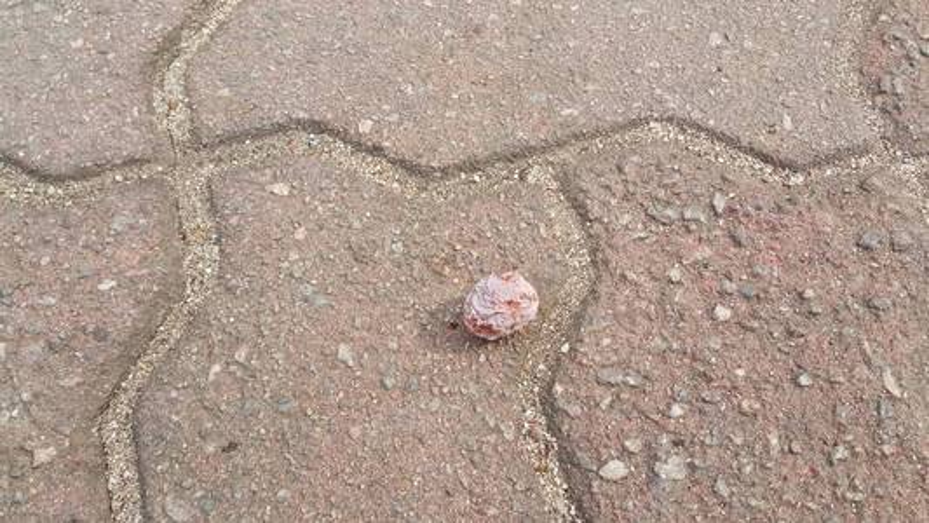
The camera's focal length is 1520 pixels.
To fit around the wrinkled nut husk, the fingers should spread 2.3 centimetres.
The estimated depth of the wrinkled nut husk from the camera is 45.0 centimetres.
